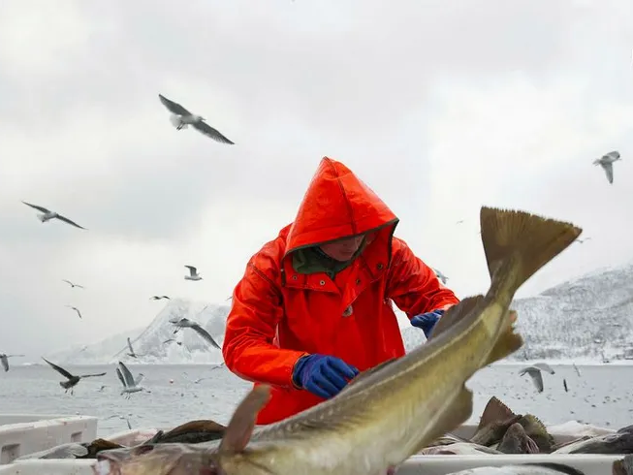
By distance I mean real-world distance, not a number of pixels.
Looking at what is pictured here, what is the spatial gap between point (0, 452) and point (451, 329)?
7.99 feet

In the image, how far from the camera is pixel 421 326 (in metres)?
3.37

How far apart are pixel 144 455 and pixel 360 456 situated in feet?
1.52

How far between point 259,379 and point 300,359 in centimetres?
36

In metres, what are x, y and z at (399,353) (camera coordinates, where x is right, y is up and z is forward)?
(0.49, -0.67, 4.02)

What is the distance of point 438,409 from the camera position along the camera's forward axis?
165 cm

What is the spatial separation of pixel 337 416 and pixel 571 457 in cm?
100

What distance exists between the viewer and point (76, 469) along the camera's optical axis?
2.05 m

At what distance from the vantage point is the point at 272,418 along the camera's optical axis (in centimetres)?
363

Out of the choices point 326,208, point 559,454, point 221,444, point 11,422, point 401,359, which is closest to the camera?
point 221,444

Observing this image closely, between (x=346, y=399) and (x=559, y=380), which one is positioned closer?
(x=346, y=399)

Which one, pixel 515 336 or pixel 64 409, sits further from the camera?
pixel 64 409

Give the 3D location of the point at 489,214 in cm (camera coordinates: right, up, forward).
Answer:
(46, 6, 184)

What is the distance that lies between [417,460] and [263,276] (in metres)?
1.67

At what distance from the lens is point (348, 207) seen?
3.42 m

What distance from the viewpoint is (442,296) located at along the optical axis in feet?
12.4

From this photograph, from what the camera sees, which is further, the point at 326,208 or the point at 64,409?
the point at 64,409

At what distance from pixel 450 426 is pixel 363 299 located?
214 centimetres

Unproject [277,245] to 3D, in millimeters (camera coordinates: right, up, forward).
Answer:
(-210, -45, 3718)

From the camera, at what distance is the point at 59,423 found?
385 centimetres

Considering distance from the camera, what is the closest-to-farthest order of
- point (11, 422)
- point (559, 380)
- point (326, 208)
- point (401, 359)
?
point (401, 359) → point (326, 208) → point (11, 422) → point (559, 380)

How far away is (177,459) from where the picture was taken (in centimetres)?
134

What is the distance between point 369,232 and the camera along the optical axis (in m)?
3.51
